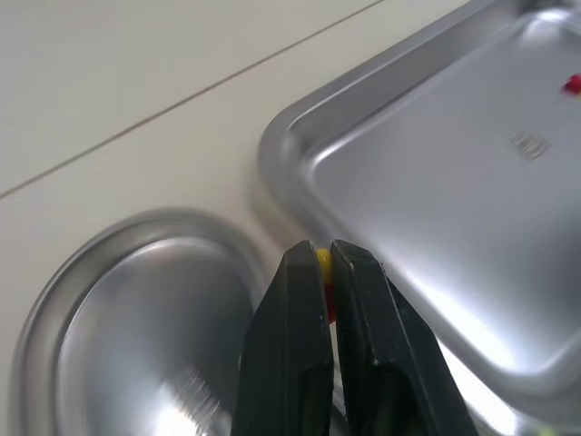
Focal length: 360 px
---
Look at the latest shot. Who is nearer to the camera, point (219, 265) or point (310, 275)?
point (310, 275)
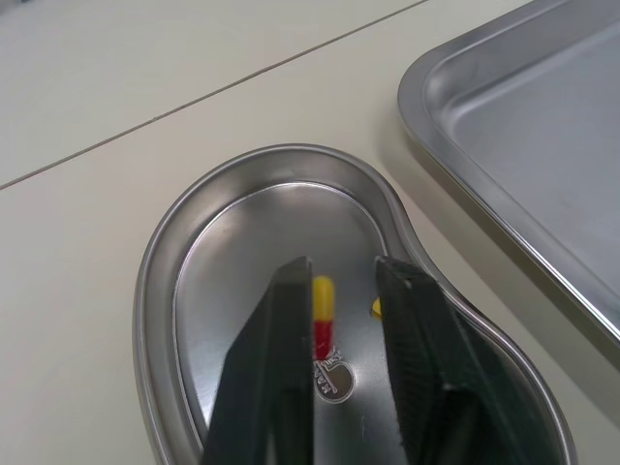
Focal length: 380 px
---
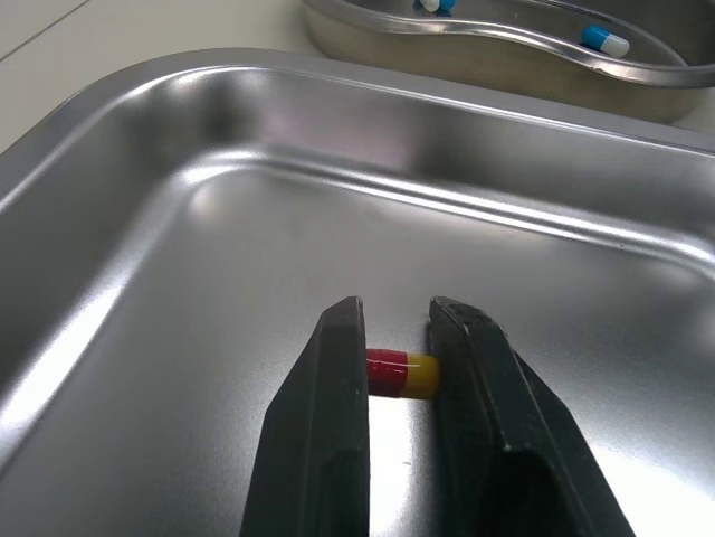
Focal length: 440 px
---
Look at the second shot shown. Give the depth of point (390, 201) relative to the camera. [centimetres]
15.7
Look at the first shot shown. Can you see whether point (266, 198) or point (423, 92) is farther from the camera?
point (423, 92)
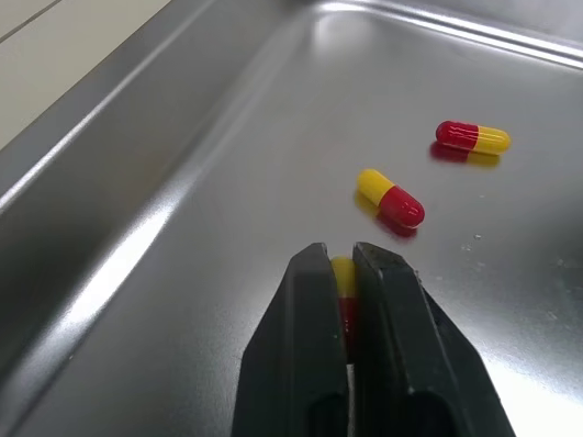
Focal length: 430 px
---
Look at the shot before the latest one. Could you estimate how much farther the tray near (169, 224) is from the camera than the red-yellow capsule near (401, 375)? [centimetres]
2.4
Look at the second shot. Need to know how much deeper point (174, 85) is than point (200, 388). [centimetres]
8.9
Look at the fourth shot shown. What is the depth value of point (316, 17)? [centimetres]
15.2
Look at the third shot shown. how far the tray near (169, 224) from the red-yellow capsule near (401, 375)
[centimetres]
7.1
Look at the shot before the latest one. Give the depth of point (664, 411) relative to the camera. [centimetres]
9.5
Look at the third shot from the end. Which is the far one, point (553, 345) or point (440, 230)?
point (440, 230)
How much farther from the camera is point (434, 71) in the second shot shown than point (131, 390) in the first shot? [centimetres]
2.4
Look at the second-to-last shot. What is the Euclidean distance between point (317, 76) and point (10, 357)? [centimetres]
9.5
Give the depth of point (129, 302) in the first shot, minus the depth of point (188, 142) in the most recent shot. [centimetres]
5.7
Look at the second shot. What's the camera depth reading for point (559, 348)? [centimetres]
13.4
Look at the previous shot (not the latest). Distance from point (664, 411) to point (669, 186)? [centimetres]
5.9
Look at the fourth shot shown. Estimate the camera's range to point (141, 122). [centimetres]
10.1
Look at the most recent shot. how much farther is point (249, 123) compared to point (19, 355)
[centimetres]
4.2
